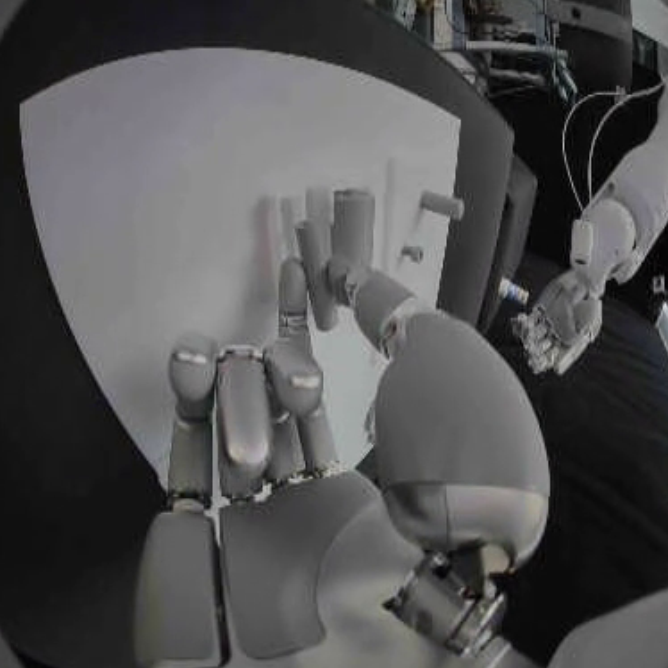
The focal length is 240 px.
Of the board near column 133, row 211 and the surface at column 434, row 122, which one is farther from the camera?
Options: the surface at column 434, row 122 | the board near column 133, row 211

the surface at column 434, row 122

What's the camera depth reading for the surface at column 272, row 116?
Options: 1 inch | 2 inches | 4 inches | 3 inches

4 inches

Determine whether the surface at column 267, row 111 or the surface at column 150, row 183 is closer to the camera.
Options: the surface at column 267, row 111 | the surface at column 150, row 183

the surface at column 150, row 183

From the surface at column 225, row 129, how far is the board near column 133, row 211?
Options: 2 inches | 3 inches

2 inches

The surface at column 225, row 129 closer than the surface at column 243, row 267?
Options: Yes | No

Yes

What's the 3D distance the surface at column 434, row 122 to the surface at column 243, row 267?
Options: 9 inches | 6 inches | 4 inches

9 inches

